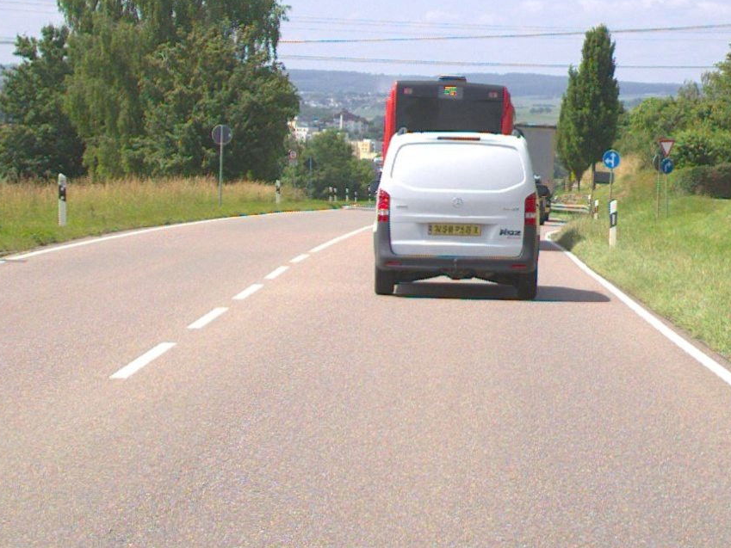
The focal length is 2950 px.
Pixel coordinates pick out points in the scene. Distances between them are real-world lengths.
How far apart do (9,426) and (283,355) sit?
6081 mm

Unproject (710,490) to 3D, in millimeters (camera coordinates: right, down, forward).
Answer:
(1589, 995, 13565)

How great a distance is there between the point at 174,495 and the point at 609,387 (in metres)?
7.21

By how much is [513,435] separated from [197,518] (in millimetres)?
4053

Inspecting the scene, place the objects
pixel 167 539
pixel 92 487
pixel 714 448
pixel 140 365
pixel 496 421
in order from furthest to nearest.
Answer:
pixel 140 365, pixel 496 421, pixel 714 448, pixel 92 487, pixel 167 539

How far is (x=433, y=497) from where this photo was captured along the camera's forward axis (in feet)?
43.3

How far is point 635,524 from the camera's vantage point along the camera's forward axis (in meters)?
12.3

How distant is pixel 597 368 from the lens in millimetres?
21712

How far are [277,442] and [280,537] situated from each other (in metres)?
3.84

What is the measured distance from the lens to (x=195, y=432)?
1603cm

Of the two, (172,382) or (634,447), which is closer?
(634,447)

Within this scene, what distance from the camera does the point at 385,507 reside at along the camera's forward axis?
42.3 ft

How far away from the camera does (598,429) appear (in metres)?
16.5

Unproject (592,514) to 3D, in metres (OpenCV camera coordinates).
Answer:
(0.98, 1.03, 12.73)

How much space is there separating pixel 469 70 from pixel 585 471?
42.9 meters

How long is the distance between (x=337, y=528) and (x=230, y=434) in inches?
162

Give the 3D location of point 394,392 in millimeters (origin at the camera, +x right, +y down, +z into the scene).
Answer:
(190, 757, 19038)

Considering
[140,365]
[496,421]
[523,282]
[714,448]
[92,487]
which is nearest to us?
[92,487]

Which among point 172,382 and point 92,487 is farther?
point 172,382

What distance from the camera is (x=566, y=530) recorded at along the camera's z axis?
39.5 ft

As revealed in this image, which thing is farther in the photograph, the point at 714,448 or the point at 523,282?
the point at 523,282

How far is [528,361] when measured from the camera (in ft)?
72.4

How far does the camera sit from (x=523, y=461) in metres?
14.8
